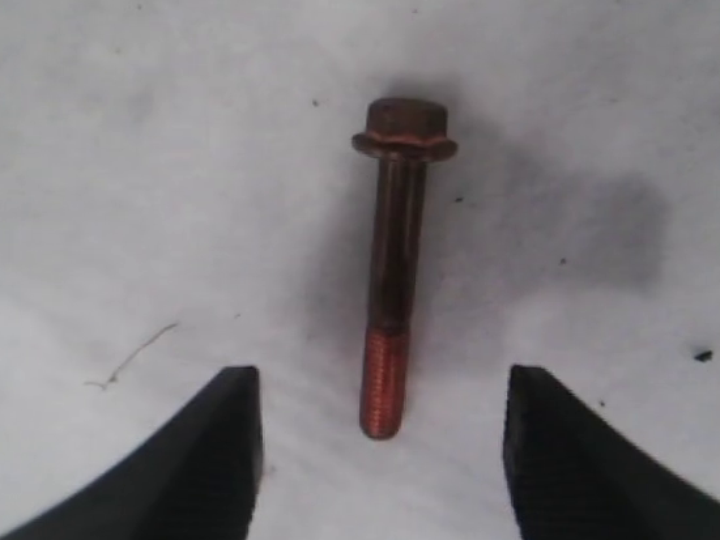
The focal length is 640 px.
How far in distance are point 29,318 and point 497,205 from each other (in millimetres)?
112

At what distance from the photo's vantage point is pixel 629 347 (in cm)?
14.9

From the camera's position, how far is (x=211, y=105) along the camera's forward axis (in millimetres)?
137

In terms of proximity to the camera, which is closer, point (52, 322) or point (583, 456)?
point (583, 456)

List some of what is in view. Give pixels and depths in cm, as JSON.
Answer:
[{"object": "bolt", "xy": [397, 264], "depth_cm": 13.6}]

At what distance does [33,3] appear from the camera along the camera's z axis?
0.438 ft

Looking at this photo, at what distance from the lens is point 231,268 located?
149 mm

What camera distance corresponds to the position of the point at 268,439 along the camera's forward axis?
0.162 metres

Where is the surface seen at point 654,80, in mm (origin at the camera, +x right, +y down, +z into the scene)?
(60, -39, 130)

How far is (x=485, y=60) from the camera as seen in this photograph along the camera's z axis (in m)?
0.131

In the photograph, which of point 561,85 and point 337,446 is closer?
point 561,85

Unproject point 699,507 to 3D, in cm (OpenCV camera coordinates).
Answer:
(3.8, 2.6, 7.3)

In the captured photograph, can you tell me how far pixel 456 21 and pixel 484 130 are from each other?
0.90 inches

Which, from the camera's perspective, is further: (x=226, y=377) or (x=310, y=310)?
(x=310, y=310)

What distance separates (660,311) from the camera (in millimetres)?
145

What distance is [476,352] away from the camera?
15.1cm

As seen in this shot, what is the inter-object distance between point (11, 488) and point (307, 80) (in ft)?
0.419

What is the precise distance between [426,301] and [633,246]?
4.7 cm
